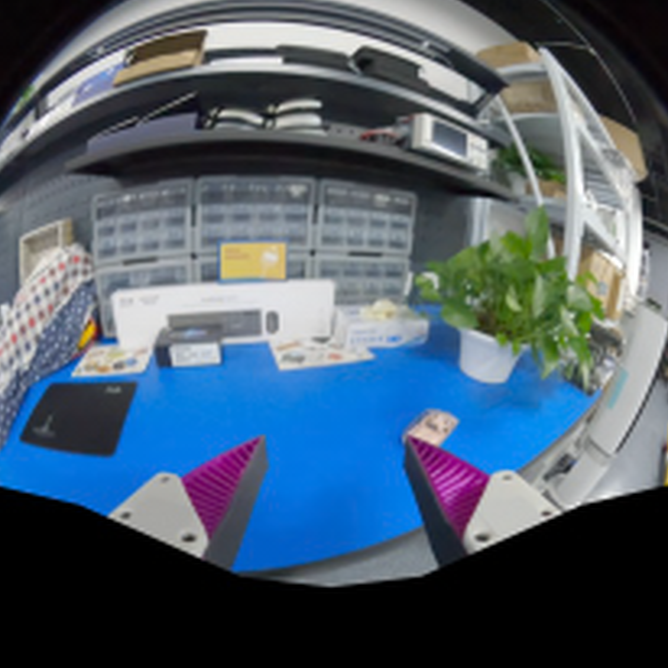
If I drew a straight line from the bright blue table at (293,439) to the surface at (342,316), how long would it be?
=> 14.0 in
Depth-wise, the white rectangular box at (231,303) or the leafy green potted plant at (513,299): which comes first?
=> the leafy green potted plant
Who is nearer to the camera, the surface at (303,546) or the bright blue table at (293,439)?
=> the surface at (303,546)
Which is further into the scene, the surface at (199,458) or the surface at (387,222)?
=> the surface at (387,222)
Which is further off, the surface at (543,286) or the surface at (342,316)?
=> the surface at (342,316)
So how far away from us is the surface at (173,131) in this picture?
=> 15.4 in
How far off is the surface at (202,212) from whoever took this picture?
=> 21.8 in
